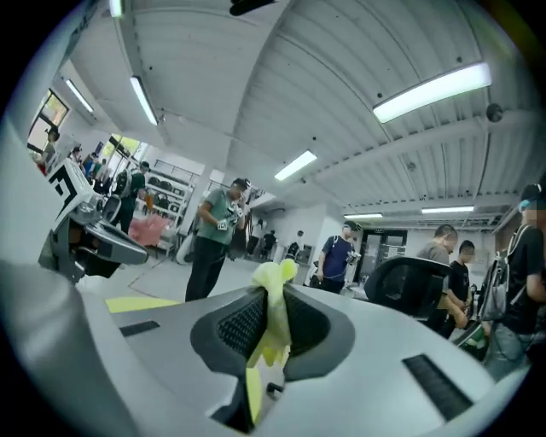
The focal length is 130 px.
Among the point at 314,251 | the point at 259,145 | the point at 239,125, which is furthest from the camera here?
the point at 314,251

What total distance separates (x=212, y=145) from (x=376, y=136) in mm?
3477

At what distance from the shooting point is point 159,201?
8.430 feet

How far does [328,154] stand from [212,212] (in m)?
2.293

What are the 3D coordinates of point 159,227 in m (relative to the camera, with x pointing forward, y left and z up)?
(2.197, 2.484, -0.146)

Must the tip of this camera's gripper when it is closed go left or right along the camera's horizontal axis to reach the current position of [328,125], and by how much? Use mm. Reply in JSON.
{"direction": "right", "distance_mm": 815}

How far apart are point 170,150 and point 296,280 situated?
18.381 feet

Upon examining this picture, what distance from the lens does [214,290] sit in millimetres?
2069

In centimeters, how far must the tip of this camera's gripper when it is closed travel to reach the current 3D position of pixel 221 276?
321.6

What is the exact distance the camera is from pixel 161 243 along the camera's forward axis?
8.501ft

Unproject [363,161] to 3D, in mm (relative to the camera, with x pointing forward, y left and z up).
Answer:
(1885, -1525, 1034)

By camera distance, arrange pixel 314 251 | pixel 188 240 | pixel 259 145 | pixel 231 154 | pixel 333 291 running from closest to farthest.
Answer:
pixel 188 240, pixel 333 291, pixel 259 145, pixel 231 154, pixel 314 251

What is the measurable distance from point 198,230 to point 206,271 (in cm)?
47.9

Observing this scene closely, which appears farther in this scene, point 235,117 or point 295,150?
point 295,150

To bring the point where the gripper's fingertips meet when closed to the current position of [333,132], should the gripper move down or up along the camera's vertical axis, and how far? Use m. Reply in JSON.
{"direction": "up", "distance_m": 1.463}

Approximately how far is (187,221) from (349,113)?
4.273m

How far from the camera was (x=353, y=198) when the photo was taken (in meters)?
3.545

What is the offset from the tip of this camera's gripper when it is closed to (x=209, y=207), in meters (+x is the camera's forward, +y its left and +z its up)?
(1.166, 0.701, 0.189)

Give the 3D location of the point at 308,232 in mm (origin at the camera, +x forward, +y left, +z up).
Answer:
(4405, -1134, -420)

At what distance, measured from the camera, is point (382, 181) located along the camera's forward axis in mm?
2331

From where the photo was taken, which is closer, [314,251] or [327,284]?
[327,284]

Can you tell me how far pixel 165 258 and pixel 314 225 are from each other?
4.402 meters

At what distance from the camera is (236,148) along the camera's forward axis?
111.28 inches

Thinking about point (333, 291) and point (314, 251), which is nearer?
point (333, 291)

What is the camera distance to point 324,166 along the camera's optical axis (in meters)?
2.651

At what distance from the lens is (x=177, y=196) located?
2.701 metres

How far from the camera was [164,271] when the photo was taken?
186.3cm
